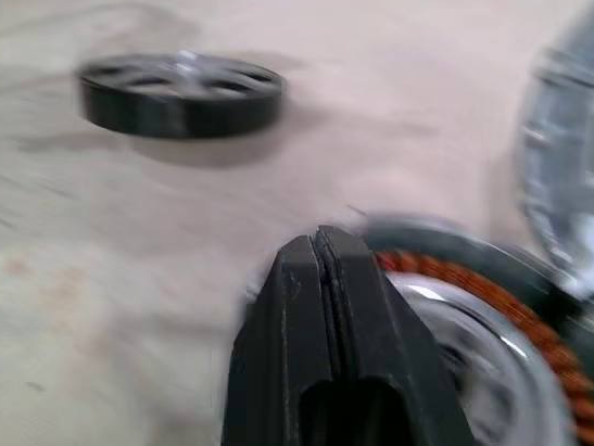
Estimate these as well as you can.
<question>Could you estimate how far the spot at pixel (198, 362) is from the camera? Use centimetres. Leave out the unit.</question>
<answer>12.0</answer>
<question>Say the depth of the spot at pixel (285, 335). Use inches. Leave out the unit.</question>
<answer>2.4</answer>
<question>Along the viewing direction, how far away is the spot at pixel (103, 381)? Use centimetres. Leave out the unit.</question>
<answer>11.5</answer>
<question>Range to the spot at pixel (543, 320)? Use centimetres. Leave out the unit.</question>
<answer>11.2</answer>
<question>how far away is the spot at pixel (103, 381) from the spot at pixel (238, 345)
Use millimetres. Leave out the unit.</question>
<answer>69</answer>
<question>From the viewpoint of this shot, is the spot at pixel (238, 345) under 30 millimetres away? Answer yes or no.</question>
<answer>No.</answer>
